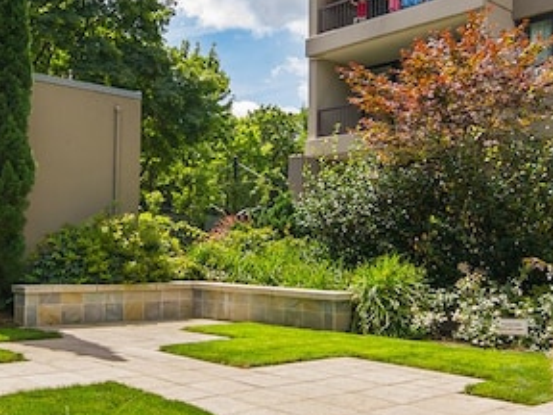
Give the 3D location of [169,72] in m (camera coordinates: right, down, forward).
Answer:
(-3.00, -3.75, 18.83)

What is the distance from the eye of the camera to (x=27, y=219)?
9.54 m

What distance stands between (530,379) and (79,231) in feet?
20.0

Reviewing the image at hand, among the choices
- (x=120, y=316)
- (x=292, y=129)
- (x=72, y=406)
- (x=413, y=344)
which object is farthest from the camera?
(x=292, y=129)

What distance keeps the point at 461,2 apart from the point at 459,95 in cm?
536

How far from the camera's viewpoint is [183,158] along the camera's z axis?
2182 cm

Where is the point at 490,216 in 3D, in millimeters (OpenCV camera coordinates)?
(2635, 122, 9091)

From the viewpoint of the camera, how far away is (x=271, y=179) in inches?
988

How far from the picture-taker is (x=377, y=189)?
9.80 metres

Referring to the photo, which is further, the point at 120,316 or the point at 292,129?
the point at 292,129

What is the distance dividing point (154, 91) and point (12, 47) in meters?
9.58

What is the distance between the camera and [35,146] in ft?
32.0

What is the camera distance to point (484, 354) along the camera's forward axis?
679 centimetres

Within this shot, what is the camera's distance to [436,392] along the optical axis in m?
5.11

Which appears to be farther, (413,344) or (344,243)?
(344,243)

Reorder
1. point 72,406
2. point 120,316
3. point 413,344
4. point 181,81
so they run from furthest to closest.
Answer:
point 181,81
point 120,316
point 413,344
point 72,406

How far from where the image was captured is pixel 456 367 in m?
6.00

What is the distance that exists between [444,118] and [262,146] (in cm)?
2214

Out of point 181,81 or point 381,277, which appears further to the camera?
point 181,81

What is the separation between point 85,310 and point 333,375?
13.3ft

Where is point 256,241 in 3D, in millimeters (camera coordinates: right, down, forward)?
(-351, 544, 10939)

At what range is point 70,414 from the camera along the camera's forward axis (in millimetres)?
3817

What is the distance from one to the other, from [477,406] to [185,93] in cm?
1538
